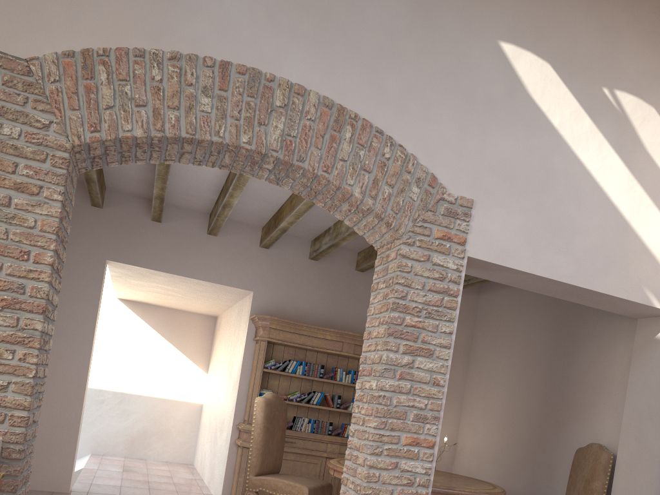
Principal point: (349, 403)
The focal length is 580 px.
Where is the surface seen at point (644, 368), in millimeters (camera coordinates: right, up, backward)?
(2233, 263, -4431)

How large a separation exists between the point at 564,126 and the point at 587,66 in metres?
0.45

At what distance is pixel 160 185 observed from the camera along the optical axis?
460 cm

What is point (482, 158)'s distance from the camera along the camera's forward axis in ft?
11.7

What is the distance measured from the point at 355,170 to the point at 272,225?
7.81 feet

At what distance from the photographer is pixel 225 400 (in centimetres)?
669

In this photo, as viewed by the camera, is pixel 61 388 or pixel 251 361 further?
pixel 251 361

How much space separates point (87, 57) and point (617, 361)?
421cm

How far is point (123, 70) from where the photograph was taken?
9.37 ft

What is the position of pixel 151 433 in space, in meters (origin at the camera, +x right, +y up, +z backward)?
(-2.90, -0.44, -8.54)

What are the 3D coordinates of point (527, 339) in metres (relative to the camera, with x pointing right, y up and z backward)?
(1.82, 0.65, -5.97)

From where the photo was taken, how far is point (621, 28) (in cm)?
390

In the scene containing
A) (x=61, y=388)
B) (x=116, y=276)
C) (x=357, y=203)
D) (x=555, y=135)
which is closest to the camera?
(x=357, y=203)

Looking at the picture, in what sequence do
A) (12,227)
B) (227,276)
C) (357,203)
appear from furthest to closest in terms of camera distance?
(227,276) → (357,203) → (12,227)

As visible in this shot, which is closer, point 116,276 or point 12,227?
point 12,227

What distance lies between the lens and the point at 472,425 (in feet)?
21.9

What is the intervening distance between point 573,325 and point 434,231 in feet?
8.07

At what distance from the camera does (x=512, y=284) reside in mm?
4095

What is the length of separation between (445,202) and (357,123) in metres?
0.68

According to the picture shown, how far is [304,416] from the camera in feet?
20.5

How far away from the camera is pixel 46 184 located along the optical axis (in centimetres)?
277

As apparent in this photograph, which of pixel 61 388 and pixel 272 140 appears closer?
pixel 272 140

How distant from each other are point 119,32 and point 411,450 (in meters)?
2.65
